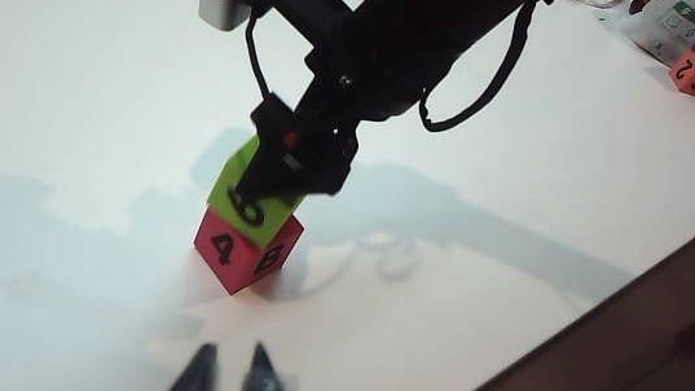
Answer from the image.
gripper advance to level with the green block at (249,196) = 23.8 cm
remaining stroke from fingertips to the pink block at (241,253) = 24.1 cm
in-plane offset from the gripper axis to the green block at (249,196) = left 2.0 cm, then down 13.5 cm
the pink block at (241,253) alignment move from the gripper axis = left 2.7 cm, then down 18.3 cm
